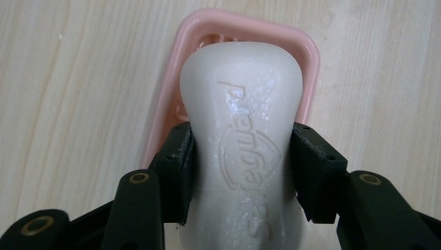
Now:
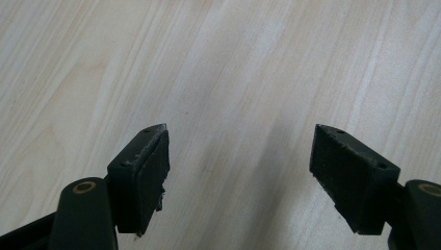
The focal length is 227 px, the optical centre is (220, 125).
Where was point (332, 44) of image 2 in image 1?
out of view
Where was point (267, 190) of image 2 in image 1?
out of view
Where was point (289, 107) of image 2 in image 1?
out of view
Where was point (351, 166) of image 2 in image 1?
on the gripper
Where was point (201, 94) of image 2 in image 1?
out of view
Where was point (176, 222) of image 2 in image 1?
out of view
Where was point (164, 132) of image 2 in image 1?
on the gripper
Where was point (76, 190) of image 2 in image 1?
on the gripper
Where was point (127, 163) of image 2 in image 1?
on the gripper
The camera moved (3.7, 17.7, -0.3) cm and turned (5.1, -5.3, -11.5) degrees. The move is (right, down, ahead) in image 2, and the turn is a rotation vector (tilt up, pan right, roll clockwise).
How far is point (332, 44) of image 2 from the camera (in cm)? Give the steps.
Same point in image 1: out of view, so can't triangulate
Depth ≈ 13.6 cm
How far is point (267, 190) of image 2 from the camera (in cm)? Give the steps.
Same point in image 1: out of view, so can't triangulate
Depth ≈ 12.9 cm
